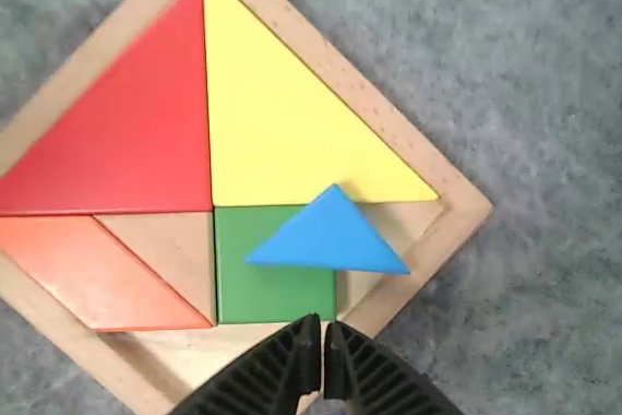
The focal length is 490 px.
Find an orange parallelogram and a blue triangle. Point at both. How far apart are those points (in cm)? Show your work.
Orange parallelogram: pixel (87, 271), depth ≈ 15.0 cm
Blue triangle: pixel (326, 237), depth ≈ 14.2 cm
Gap in the image plane ≈ 7.3 cm
Depth gap = 15.0 - 14.2 = 0.8 cm
Straight-line distance = √(gap in the image plane² + depth gap²) = √(7.3² + 0.8²) = 7.3 cm
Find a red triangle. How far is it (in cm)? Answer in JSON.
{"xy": [120, 135], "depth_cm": 14.8}
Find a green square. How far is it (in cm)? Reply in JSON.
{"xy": [273, 286], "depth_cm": 15.1}
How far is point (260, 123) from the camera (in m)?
0.149
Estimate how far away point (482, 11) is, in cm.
16.1
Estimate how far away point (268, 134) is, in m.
0.150
